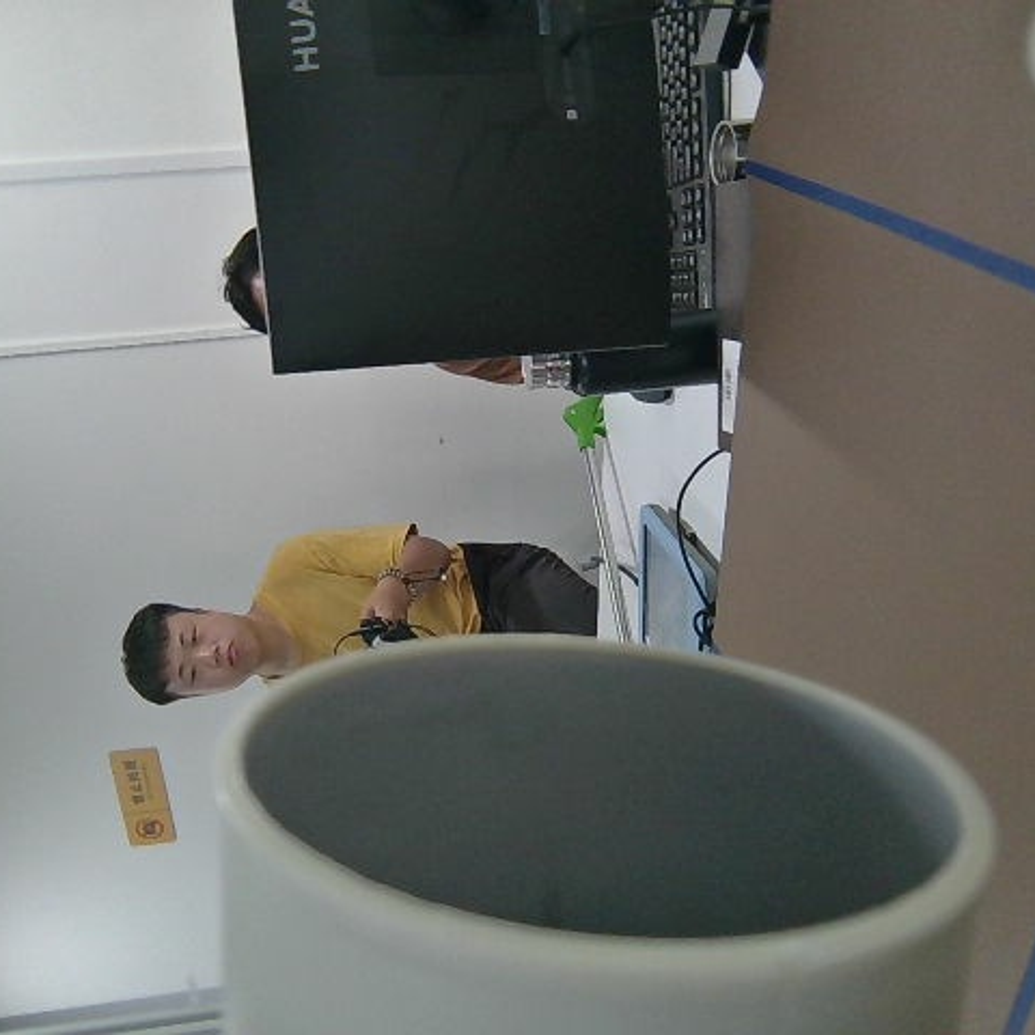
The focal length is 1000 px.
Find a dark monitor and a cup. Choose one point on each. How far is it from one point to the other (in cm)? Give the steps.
Dark monitor: pixel (460, 152), depth: about 74.7 cm
Cup: pixel (492, 835), depth: about 14.8 cm
Gap in the image plane: about 31.9 cm
Depth gap = 74.7 - 14.8 = 59.9 cm
Straight-line distance = sqrt(gap in the image plane^2 + depth gap^2) = sqrt(31.9^2 + 59.9^2) = 67.9 cm
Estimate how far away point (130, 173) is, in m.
2.414
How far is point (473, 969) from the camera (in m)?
0.083
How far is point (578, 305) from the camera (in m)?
0.782
